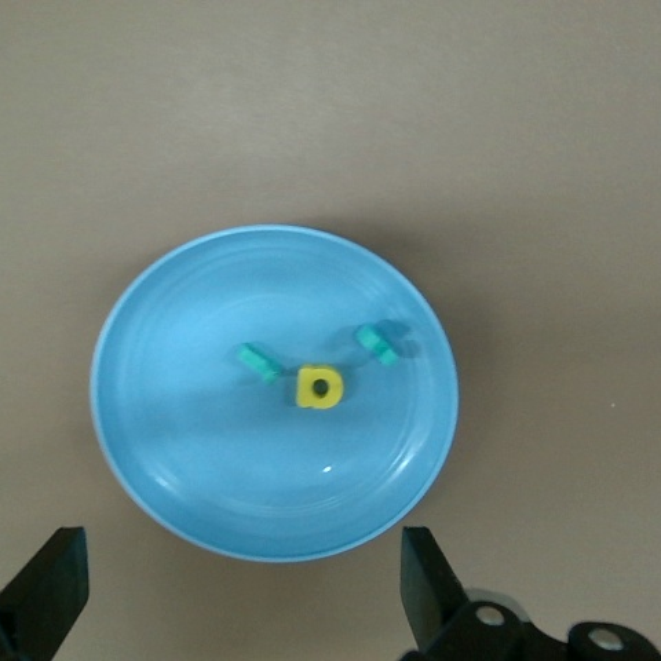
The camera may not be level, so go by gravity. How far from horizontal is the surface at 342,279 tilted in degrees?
20
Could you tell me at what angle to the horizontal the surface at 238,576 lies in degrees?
0
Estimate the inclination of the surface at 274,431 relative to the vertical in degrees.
89
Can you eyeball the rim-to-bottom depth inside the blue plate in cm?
2.1
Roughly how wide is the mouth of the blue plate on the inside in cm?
18.9
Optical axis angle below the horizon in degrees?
74
